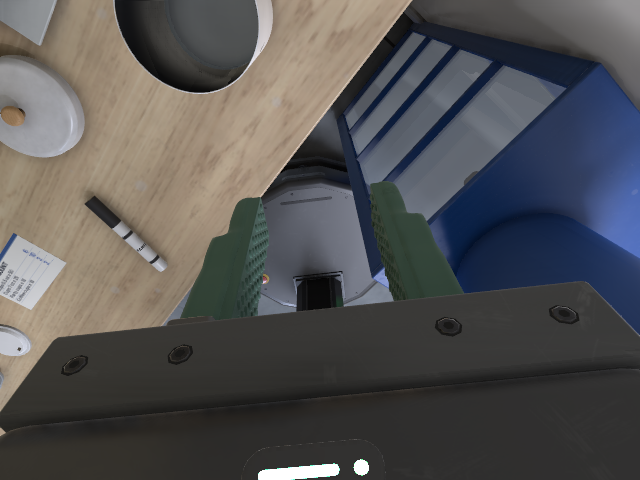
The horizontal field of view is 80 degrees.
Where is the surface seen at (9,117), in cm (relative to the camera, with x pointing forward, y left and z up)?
(40.7, 33.1, 13.0)

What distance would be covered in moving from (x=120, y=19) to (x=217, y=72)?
113mm

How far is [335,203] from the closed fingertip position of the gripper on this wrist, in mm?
1072

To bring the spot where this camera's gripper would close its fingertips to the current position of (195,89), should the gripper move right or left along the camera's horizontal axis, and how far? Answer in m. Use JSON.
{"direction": "left", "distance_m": 0.104}

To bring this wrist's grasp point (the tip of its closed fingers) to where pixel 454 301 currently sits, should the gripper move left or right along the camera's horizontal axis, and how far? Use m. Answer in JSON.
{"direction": "right", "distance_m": 0.027}

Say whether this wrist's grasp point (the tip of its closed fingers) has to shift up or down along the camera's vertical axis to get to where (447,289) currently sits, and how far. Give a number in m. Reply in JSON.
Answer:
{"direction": "down", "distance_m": 0.025}

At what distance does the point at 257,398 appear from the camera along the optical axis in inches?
2.49

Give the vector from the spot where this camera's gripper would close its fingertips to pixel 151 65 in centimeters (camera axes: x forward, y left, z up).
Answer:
(15.0, 13.7, 13.1)

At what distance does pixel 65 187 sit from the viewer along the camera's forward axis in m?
0.499

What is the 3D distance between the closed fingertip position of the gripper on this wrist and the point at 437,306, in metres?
0.095

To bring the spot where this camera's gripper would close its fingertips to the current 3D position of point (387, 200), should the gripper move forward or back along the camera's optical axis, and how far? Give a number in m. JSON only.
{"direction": "back", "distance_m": 0.022}

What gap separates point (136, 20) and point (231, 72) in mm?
94

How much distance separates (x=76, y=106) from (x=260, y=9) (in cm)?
27.0

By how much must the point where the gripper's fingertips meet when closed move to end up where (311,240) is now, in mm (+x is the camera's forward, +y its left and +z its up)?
(1139, 28, -14)

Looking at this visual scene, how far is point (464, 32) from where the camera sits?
2.643 ft

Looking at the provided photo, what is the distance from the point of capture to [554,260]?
0.437 m

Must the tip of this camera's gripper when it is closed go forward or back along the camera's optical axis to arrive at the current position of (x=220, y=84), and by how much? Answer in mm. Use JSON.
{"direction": "forward", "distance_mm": 169}

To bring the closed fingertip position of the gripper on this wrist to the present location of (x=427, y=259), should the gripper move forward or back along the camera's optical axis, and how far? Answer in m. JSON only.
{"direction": "back", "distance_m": 0.055}

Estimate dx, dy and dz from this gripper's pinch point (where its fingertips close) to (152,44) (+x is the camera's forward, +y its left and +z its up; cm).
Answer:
(17.2, 14.6, 15.9)

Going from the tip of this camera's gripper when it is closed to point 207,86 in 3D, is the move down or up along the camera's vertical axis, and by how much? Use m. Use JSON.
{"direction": "up", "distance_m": 0.121}
